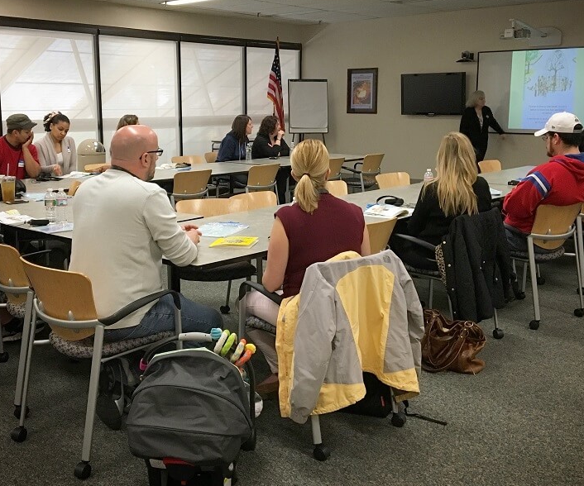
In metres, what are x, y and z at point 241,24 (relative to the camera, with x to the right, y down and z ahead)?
(-0.80, -3.48, 10.72)

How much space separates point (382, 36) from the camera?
1074 centimetres

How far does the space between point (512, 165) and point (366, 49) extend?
10.2ft

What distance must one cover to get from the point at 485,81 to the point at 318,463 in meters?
8.24

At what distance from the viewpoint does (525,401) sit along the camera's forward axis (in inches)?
124

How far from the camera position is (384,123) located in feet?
36.1

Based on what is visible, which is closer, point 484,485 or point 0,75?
point 484,485

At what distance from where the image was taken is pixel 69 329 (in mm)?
2614

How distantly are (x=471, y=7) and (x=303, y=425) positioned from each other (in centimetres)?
812

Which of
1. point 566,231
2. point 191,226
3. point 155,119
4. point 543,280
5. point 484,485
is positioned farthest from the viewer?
point 155,119

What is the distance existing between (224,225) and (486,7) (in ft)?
24.3

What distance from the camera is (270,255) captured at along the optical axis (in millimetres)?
2750

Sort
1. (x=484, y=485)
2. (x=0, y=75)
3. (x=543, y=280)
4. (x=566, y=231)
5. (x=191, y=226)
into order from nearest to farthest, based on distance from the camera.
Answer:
(x=484, y=485)
(x=191, y=226)
(x=566, y=231)
(x=543, y=280)
(x=0, y=75)

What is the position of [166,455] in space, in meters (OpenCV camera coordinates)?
(-0.39, 0.66, 2.11)

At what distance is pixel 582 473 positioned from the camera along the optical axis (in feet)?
8.23

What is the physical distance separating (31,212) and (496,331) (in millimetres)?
2858

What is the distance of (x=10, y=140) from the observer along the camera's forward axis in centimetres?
524

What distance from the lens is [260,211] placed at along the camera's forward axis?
161 inches

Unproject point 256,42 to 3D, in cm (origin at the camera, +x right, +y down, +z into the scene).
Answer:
(-59, -328, 1100)

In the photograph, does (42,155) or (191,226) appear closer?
(191,226)

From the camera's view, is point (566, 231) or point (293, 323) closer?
point (293, 323)

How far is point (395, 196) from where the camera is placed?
190 inches

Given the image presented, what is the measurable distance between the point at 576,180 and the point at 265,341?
242 centimetres
